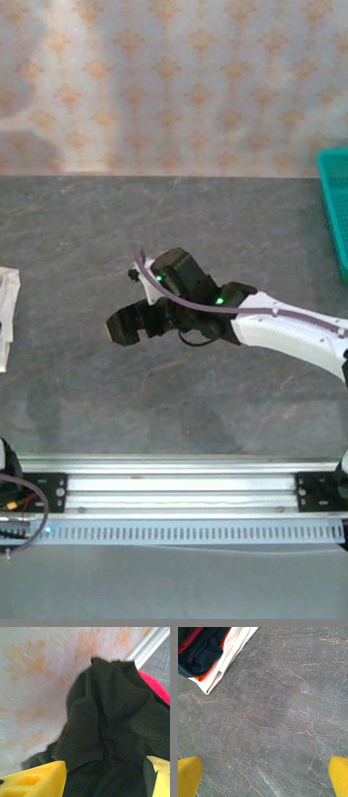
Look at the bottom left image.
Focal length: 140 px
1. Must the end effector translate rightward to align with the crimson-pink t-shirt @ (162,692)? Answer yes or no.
yes
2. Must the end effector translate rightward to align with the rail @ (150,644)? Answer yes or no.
yes
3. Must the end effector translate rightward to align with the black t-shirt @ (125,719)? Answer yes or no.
yes
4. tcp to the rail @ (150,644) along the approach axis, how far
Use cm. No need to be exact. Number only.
25
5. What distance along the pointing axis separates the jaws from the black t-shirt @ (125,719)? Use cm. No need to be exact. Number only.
6
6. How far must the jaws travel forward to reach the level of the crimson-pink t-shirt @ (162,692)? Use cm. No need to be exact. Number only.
9
